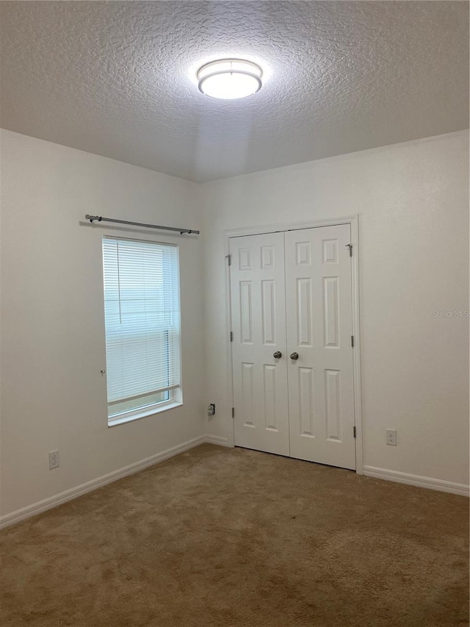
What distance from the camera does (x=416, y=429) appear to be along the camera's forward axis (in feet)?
11.4

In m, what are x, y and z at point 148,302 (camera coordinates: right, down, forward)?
(-0.76, -0.10, 4.09)

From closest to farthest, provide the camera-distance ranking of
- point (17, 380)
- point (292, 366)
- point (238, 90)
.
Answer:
point (238, 90), point (17, 380), point (292, 366)

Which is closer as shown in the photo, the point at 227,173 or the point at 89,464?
the point at 89,464

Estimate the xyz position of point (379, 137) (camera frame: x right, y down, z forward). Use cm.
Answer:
(104, -127, 335)

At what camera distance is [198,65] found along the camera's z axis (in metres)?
2.23

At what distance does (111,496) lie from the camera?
3.44 metres

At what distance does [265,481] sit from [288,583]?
129 centimetres

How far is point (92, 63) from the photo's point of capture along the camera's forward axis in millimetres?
2193

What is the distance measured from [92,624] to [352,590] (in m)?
1.23

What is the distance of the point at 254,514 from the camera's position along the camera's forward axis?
310cm

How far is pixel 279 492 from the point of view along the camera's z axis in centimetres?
342

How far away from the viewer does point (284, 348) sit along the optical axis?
4117mm

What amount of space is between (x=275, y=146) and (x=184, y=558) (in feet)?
9.29

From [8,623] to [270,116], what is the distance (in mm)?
3024

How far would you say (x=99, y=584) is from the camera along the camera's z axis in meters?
2.38

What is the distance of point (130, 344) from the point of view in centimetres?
392

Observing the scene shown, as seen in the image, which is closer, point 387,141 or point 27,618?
point 27,618

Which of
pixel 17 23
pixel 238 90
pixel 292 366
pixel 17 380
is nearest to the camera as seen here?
pixel 17 23

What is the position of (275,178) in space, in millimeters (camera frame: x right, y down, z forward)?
(355, -1190, 4113)

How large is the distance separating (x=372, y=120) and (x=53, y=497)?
337 centimetres

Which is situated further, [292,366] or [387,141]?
[292,366]

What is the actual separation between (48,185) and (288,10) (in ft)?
6.96
